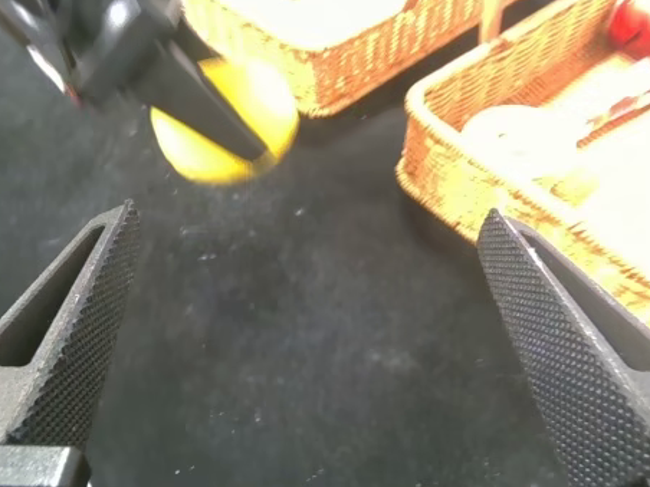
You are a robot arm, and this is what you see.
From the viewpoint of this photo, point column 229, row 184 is 363 mm away.
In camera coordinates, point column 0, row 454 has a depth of 60 mm.
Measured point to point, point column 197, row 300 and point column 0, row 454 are 246 mm apart.
